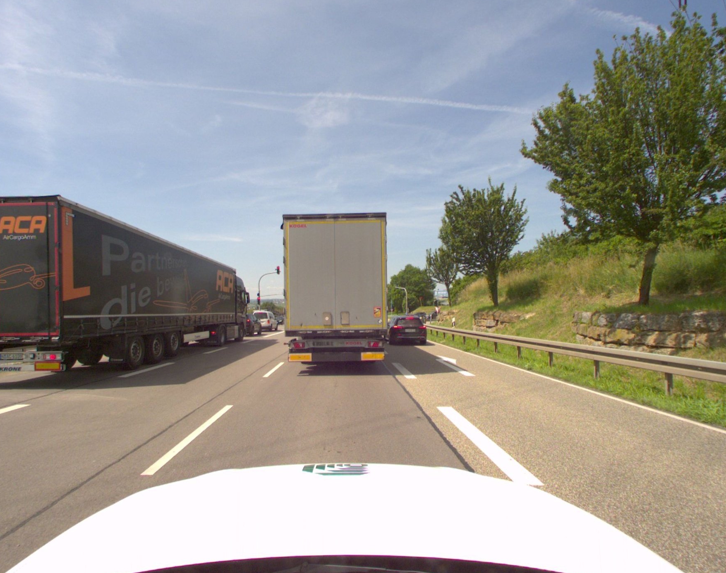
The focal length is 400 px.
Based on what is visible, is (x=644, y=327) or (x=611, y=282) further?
(x=611, y=282)

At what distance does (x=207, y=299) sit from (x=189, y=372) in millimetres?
6885

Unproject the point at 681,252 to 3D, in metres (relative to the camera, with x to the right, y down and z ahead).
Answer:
(11.02, -1.13, 15.13)

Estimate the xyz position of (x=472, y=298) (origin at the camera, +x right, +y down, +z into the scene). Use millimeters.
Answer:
(8524, 979, 32932)

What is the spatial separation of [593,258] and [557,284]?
2455mm

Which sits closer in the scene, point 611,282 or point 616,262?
point 611,282

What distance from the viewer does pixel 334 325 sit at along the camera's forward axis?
976 centimetres

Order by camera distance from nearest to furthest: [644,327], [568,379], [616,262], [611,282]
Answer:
[568,379] < [644,327] < [611,282] < [616,262]

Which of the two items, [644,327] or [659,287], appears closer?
[644,327]

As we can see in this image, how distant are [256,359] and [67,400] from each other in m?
6.58

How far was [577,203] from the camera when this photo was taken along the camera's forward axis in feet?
34.4

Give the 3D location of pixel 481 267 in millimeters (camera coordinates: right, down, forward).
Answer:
(6708, -1003, 23925)

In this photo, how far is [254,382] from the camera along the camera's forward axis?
8.79 meters

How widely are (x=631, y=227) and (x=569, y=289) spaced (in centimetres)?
972

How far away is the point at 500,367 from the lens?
1149 centimetres

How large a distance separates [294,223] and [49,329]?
5.72 metres

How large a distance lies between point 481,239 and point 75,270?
19.1 metres

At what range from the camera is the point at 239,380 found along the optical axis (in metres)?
9.10

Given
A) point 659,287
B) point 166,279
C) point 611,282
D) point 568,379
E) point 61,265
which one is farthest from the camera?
point 611,282

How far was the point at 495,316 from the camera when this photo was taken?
73.0ft

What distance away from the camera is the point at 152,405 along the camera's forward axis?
20.9 ft

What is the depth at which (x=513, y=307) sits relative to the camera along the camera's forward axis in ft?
72.5

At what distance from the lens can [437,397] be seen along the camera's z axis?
23.5 feet
